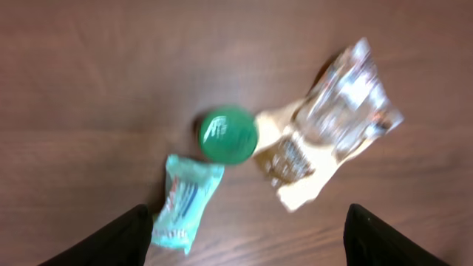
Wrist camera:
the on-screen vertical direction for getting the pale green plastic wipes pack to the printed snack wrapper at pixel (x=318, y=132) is up
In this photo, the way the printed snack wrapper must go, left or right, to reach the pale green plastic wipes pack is left.
